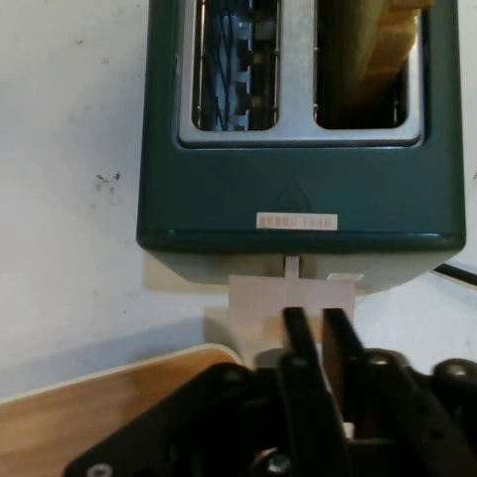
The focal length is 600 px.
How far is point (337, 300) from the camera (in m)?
0.235
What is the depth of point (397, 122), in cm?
24.2
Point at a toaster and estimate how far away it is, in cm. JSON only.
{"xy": [250, 184], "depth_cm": 23.3}
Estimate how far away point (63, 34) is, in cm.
43.6
